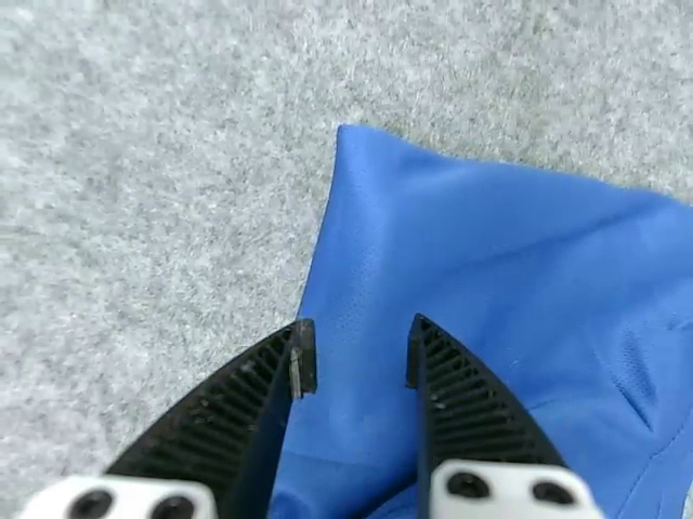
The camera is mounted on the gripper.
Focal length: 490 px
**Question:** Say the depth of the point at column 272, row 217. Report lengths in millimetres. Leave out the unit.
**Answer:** 165

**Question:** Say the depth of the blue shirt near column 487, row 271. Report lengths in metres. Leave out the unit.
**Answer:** 0.170

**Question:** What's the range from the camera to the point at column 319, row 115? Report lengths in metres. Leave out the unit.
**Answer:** 0.165

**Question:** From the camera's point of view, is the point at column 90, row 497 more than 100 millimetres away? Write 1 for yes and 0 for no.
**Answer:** 0

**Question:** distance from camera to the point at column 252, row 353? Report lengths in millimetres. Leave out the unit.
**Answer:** 115

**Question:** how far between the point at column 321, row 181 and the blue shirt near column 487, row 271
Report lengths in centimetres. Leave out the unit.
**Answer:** 6.5

